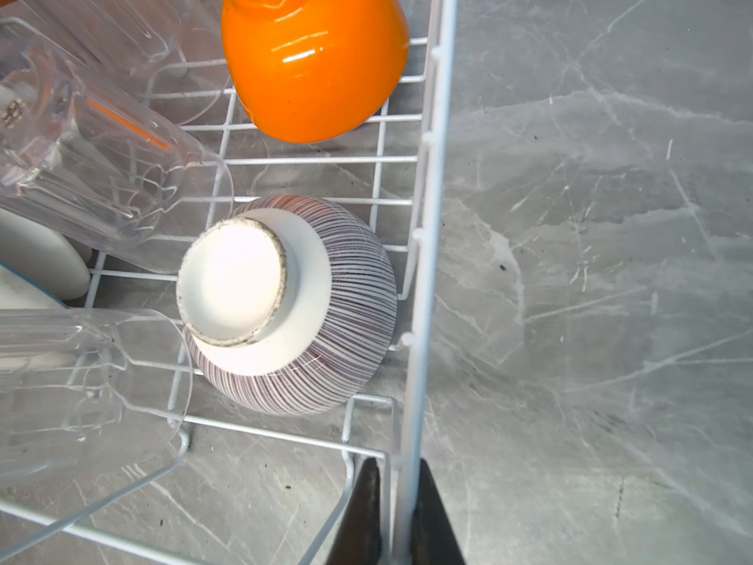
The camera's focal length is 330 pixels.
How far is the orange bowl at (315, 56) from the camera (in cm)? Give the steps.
Actual size ~ 9.5 cm
Opposite edges: (230, 71), (403, 71)
Size in the image = 403 - 230 = 173 px
Depth = focal length * actual size / size in the image = 330 * 9.5 / 173 = 18.1 cm
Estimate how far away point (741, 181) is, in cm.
17.6
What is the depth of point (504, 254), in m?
0.19
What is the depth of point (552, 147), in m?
0.20
